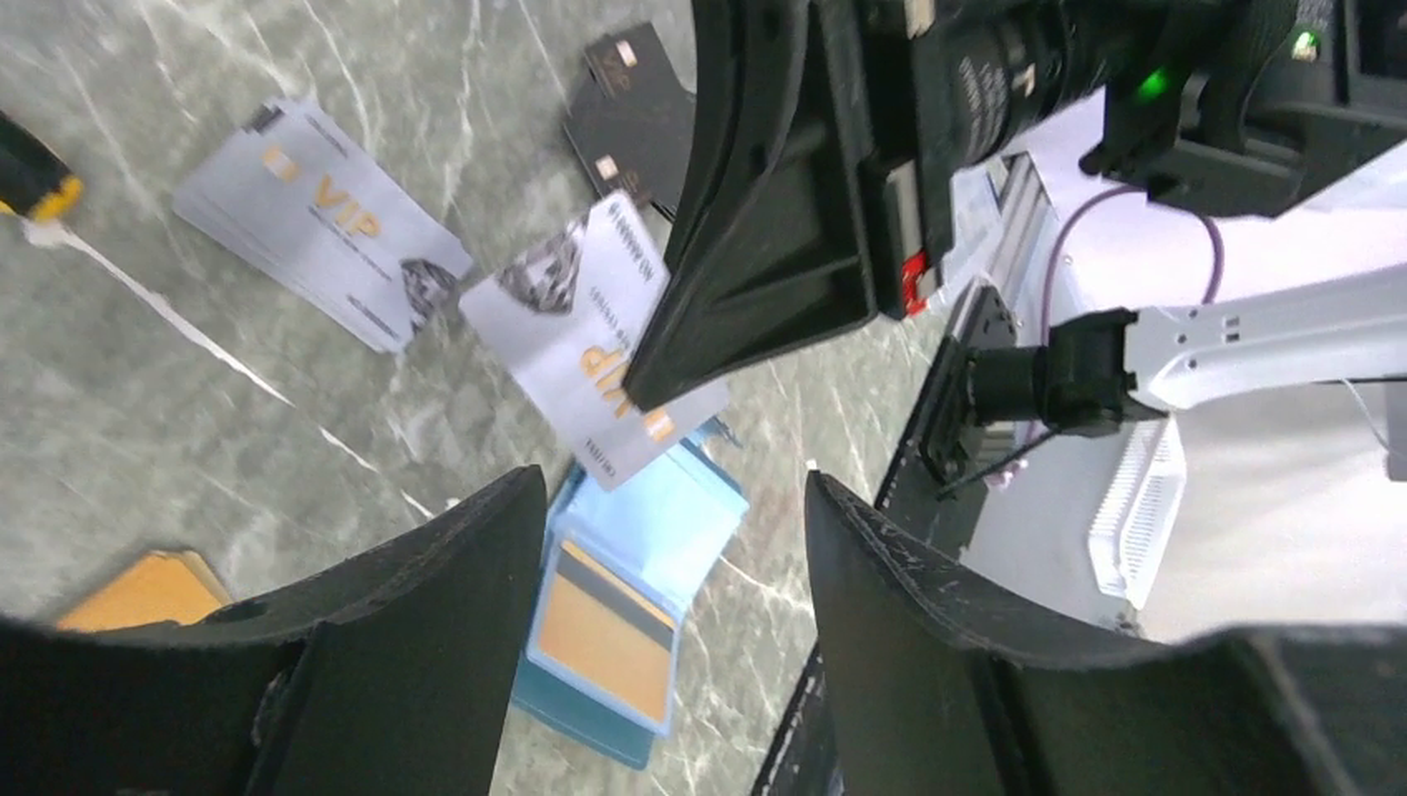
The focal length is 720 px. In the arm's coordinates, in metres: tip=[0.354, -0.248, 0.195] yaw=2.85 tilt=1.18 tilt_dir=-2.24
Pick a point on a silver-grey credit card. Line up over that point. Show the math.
Silver-grey credit card: at (573, 324)
Where the gripper would land: (377, 492)
Gap right in the image ≈ 0.008 m
Gap up in the image ≈ 0.046 m
Image right, in the arm's axes = (cos(yaw), sin(yaw)) = (cos(2.85), sin(2.85)) = (-0.958, 0.287)
Image up, in the arm's axes = (-sin(yaw), cos(yaw)) = (-0.287, -0.958)
Move = gap right × image right + gap up × image up = 0.008 × (-0.958, 0.287) + 0.046 × (-0.287, -0.958) = (-0.021, -0.042) m
New position = tip + move = (0.354, -0.248) + (-0.021, -0.042) = (0.333, -0.290) m
Distance to move = √((-0.021)² + (-0.042)²) = 0.047 m
Lined up before moving (within 0.02 m)? 0.047 ≥ 0.02, so no
